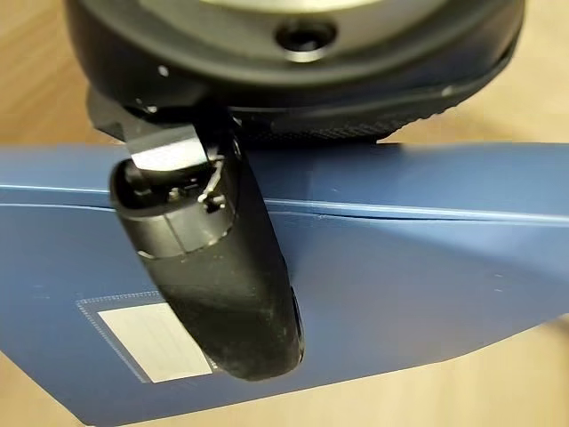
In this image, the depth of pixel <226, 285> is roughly 63 mm.
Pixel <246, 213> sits 62 mm from the camera.
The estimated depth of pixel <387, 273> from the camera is 106 mm.
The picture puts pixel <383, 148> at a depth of 97 mm.
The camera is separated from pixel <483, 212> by 87 mm.
